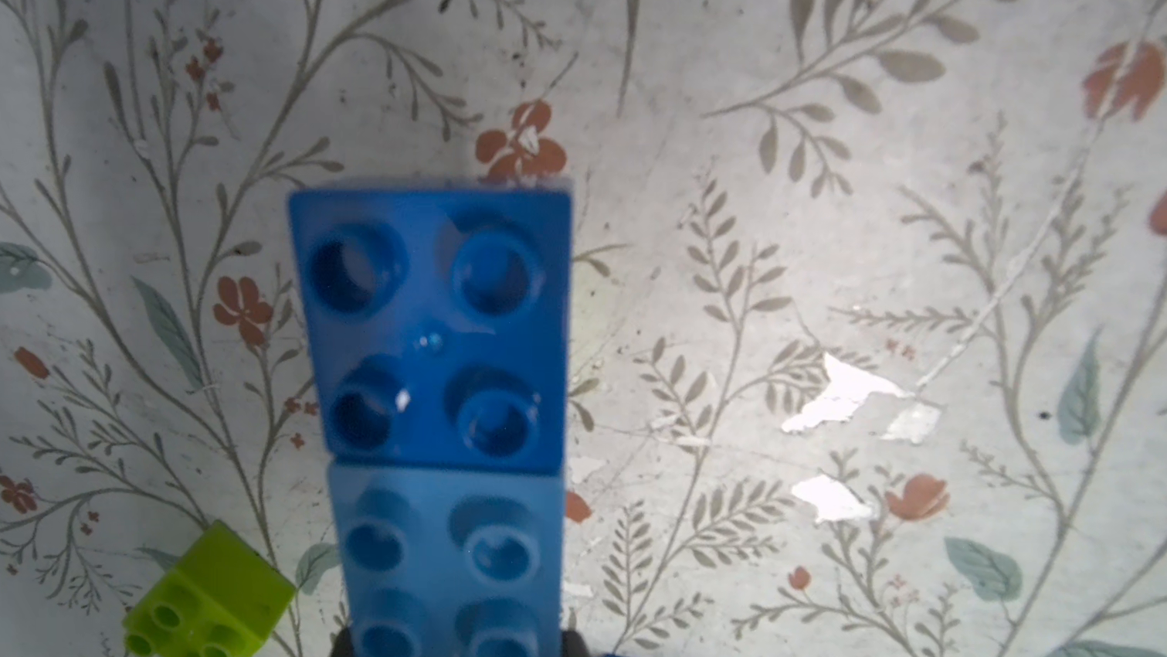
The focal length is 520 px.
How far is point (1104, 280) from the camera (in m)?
0.100
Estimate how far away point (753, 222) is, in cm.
10.5
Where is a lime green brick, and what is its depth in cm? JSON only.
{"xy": [209, 613], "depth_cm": 14.0}
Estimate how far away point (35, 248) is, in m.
0.130
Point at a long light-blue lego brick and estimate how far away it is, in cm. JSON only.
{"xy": [431, 532], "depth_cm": 6.8}
